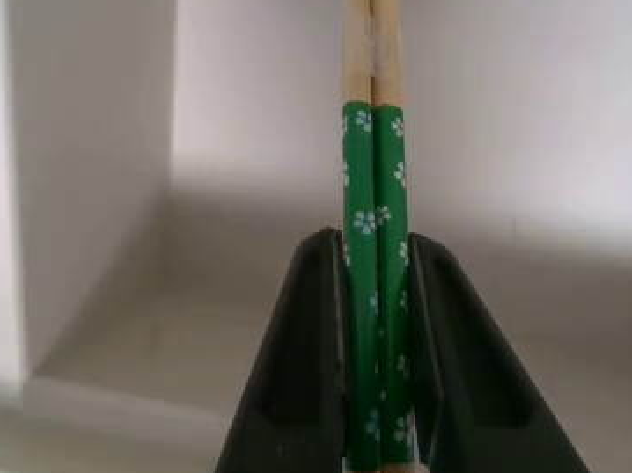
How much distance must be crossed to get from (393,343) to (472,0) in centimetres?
24.5

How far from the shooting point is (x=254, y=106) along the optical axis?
0.332 metres

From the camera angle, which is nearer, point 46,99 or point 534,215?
point 46,99

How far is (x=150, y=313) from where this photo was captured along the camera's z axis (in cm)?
31.6

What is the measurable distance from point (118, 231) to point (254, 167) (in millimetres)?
87

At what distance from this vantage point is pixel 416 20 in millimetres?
310

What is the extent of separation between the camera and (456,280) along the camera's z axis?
117 mm

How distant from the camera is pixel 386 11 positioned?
150mm

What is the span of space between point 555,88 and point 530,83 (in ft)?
0.044

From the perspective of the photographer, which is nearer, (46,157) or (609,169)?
(46,157)

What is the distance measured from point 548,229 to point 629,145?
6.1 centimetres

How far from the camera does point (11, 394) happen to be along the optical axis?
24.4 centimetres

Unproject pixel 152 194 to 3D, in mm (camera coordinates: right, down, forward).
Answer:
(-90, -23, 322)

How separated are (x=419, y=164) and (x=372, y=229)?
210 millimetres

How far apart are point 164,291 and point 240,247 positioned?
52mm

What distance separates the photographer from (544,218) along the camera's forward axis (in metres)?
0.327

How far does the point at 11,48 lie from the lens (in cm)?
20.0

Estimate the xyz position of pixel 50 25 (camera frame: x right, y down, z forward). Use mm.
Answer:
(-97, -77, 218)

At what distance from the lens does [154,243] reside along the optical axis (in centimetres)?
33.4

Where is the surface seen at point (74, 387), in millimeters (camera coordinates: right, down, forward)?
(-103, 65, 246)
